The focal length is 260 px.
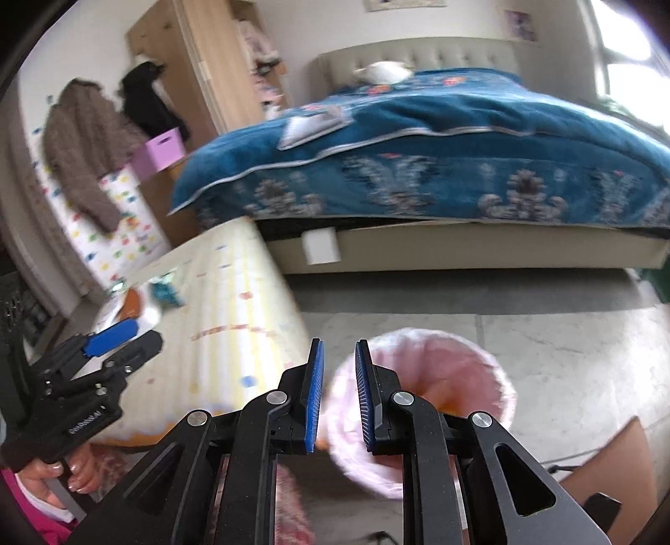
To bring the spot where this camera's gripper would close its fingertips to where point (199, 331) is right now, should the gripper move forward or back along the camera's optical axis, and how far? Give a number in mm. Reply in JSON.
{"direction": "forward", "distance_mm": 172}

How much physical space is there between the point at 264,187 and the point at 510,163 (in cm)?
56.2

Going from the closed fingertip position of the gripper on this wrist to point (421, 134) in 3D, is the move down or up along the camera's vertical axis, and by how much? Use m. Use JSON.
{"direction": "up", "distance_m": 0.324}

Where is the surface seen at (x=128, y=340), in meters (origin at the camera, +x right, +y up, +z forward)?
(-0.190, -0.050, 0.172)

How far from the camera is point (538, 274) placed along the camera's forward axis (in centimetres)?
71.6

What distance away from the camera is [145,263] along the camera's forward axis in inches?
55.56

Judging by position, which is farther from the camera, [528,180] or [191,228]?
[191,228]

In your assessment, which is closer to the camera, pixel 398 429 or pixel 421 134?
pixel 398 429

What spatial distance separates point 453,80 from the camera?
1283 millimetres

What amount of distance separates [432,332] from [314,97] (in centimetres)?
253.0

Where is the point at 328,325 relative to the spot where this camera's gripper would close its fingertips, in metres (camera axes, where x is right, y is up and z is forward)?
(-0.032, -0.092, 0.681)

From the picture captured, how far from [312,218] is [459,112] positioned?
16.90 inches

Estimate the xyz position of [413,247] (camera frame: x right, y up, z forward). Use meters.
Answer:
(0.196, 0.098, 0.649)

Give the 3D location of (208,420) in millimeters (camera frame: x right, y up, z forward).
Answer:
(-40, -42, 65)

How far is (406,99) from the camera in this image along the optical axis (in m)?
0.41

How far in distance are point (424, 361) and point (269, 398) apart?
1.300 feet

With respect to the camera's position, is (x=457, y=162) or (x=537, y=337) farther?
(x=537, y=337)

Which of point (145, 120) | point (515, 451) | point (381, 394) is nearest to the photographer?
point (515, 451)

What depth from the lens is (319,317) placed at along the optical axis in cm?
84.4

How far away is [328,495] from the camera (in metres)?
0.44

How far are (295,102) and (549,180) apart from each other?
2496 millimetres

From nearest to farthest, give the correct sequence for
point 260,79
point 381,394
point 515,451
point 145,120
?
point 515,451
point 381,394
point 145,120
point 260,79

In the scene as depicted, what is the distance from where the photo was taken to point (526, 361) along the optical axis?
1.751 feet

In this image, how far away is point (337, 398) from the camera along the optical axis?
0.36 m

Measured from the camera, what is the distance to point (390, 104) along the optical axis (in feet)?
1.39

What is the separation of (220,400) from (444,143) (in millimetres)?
540

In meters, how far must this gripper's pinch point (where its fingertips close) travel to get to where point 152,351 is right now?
0.14
